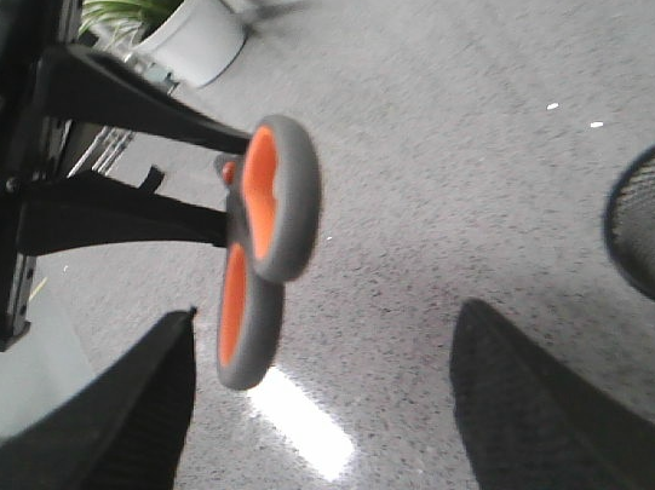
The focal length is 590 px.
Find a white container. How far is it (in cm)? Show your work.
Position in the image: (196, 42)
Edges: (168, 69), (227, 8)
Size in the image = sqrt((227 - 168)**2 + (69 - 8)**2) = 85 px
True size ~ 14.8 cm
Depth = focal length * true size / size in the image = 590 * 14.8 / 85 = 102.7 cm
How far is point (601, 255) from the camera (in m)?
0.35
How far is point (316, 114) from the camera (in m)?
0.70
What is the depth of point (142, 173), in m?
0.99
